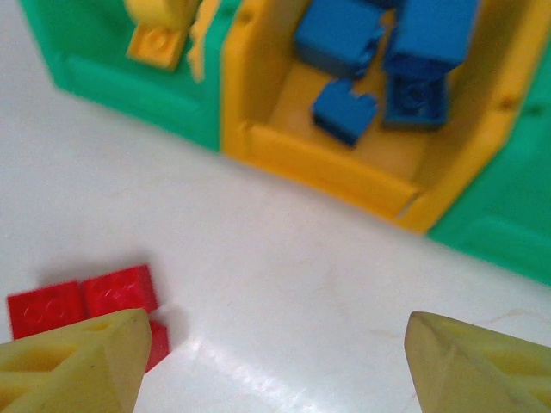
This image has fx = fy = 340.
Is the red lego at <125, 288>'s pixel column index in the image lower than the blue brick at <343, 114>'s? Return JSON. -> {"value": "yes"}
If you packed items into a bag while scanning the picture left to right, would the blue brick at <343, 114> go in after the red lego at <125, 288>? Return JSON. -> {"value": "yes"}
